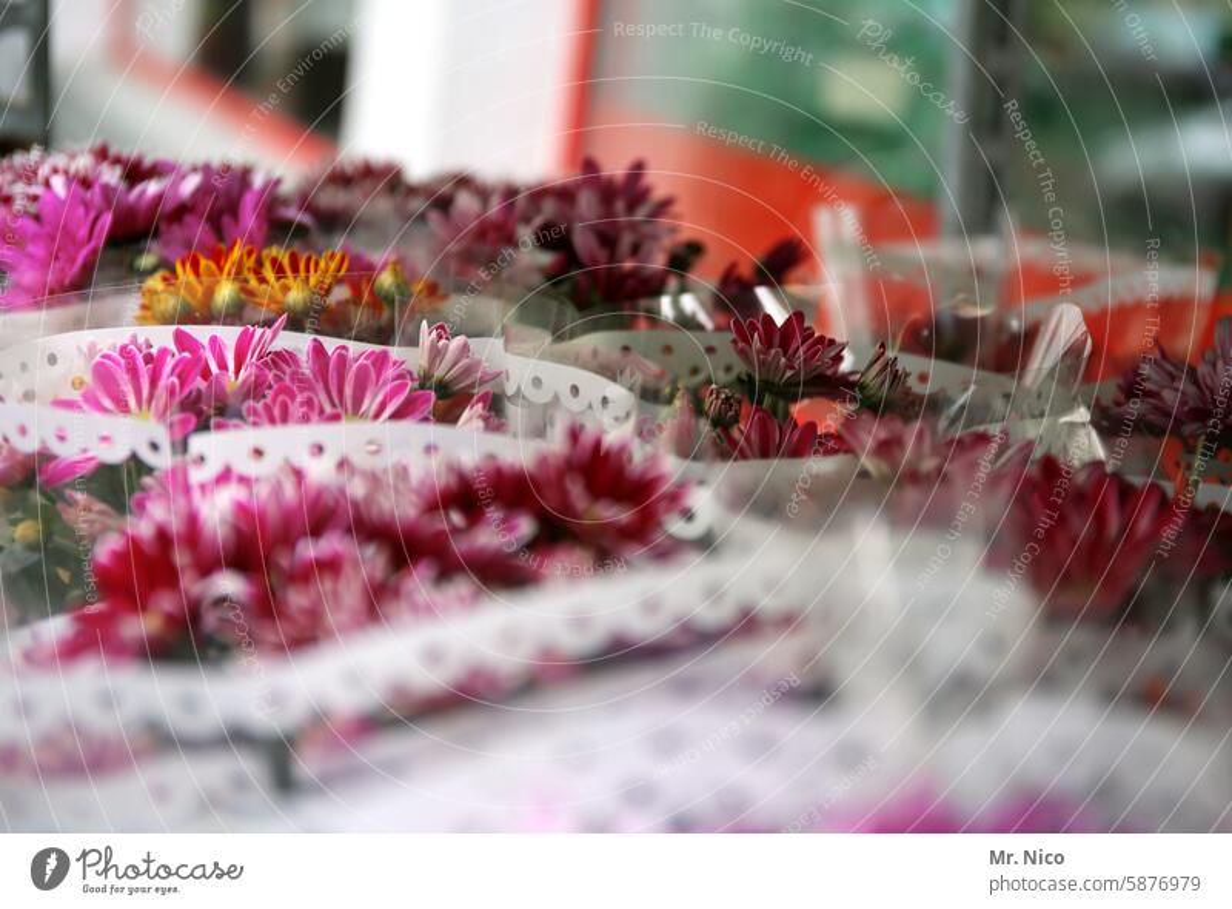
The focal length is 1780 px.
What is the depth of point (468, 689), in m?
0.661
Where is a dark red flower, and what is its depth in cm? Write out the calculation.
Pixel: (1084, 536)
Edges: (1004, 532), (1161, 541)
Span in the image = √((1161 - 1004)² + (541 - 532)²) = 157 px
Real span ≈ 6.0 cm
Depth = focal length · real span / span in the image = 1780 · 6.0 / 157 = 68.0 cm
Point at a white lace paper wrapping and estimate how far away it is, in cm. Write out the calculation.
Pixel: (920, 370)
Edges: (550, 347), (1072, 398)
Span in the image = √((1072 - 550)² + (398 - 347)²) = 524 px
Real span ≈ 20.8 cm
Depth = focal length · real span / span in the image = 1780 · 20.8 / 524 = 70.7 cm
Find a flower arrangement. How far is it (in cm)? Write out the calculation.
Pixel: (356, 546)
Edges: (42, 652), (679, 490)
Span in the image = √((679 - 42)² + (652 - 490)²) = 657 px
Real span ≈ 23.9 cm
Depth = focal length · real span / span in the image = 1780 · 23.9 / 657 = 64.8 cm
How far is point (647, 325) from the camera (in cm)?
73.1
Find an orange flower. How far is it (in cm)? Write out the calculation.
Pixel: (200, 287)
Edges: (137, 313), (254, 265)
Span in the image = √((254 - 137)² + (313 - 265)²) = 126 px
Real span ≈ 5.0 cm
Depth = focal length · real span / span in the image = 1780 · 5.0 / 126 = 70.6 cm
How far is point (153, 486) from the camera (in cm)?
64.4
